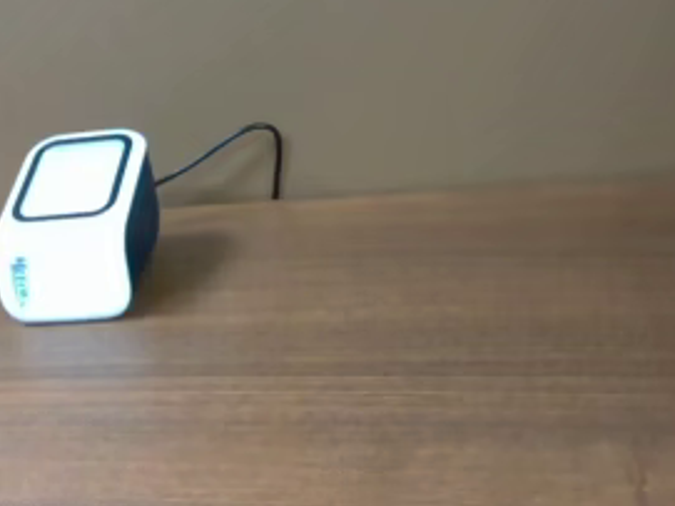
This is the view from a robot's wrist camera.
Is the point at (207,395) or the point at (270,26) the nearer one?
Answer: Going with the point at (207,395).
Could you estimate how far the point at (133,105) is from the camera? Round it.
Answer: The point at (133,105) sits about 62 cm away.
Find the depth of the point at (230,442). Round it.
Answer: Approximately 39 cm.
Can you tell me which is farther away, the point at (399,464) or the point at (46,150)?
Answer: The point at (46,150) is more distant.
